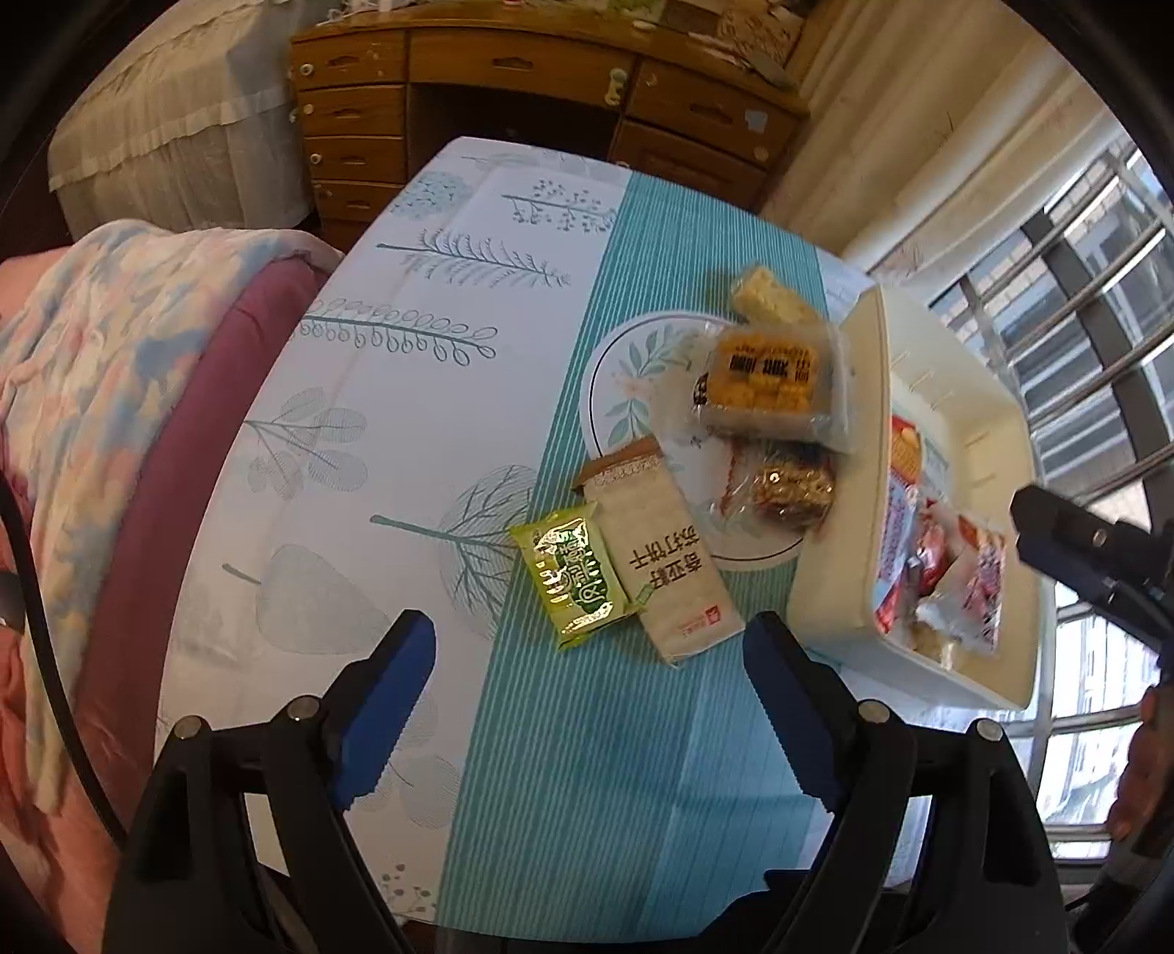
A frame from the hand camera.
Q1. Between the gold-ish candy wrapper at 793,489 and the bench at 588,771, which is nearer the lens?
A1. The bench

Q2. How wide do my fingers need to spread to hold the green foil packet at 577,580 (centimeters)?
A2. 4.3 centimeters

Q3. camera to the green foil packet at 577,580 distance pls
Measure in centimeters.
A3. 23.4 centimeters

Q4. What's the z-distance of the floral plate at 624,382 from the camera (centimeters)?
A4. 30.5 centimeters

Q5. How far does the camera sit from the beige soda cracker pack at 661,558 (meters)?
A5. 0.253 meters

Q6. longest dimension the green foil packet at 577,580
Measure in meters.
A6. 0.067 meters

